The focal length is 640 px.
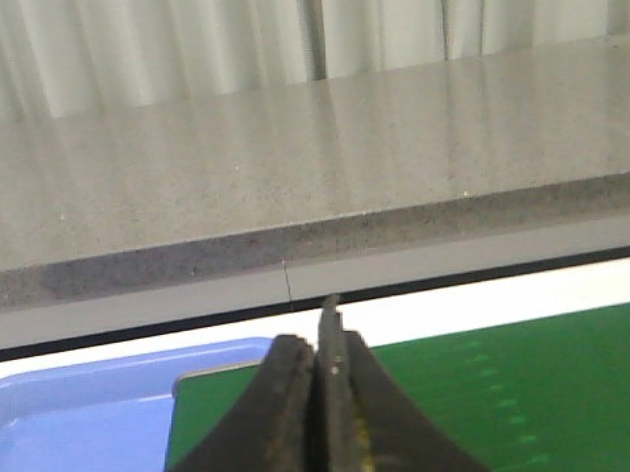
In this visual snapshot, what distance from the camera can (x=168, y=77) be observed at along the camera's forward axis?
46.33 inches

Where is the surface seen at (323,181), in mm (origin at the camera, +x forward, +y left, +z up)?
(692, -9, 59)

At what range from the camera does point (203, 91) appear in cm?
119.2

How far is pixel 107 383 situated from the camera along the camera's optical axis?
53.1 cm

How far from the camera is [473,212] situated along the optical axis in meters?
0.603

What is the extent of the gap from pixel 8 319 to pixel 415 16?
86.7 centimetres

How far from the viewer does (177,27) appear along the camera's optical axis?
114.6 centimetres

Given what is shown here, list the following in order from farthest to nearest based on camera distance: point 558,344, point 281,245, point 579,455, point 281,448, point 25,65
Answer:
point 25,65, point 281,245, point 558,344, point 579,455, point 281,448

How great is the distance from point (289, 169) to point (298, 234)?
168 mm

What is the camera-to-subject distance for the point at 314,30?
1.184 metres

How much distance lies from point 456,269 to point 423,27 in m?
0.682

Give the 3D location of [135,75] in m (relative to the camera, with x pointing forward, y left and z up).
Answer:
(1.163, 0.324, 0.288)

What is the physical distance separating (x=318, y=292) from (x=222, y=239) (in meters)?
0.108

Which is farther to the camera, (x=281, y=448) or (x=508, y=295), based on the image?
(x=508, y=295)

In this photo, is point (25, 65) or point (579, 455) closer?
point (579, 455)

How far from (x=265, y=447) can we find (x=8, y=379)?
1.729ft

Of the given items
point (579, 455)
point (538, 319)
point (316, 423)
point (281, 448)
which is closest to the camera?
point (281, 448)

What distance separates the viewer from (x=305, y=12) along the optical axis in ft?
3.793

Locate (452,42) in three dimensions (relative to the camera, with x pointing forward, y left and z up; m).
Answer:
(1.194, -0.255, 0.358)

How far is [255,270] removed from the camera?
23.94 inches

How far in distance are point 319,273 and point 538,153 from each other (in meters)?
0.268

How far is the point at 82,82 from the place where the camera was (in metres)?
1.166
